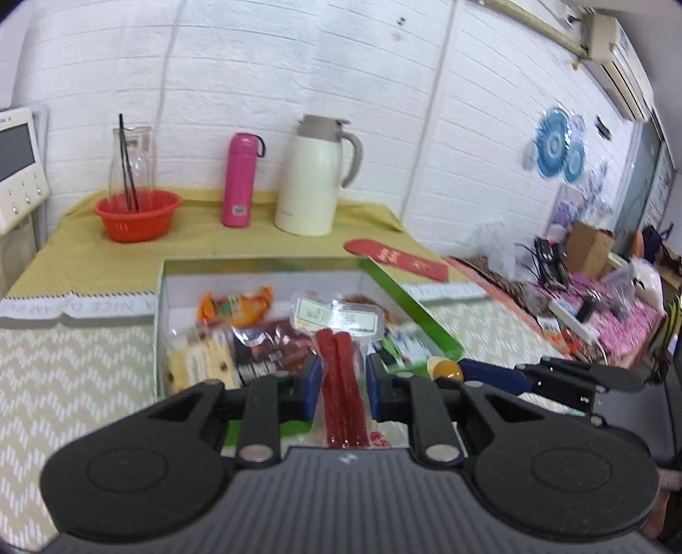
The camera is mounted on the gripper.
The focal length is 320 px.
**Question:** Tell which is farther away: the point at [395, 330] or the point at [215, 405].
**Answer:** the point at [395, 330]

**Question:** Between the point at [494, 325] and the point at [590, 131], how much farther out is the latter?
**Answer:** 60.4 centimeters

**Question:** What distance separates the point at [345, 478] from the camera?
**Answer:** 5.2 centimeters

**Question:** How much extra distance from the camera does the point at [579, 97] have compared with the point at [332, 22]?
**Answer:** 42.1 centimeters

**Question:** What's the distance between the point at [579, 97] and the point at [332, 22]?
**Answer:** 118.7 centimeters

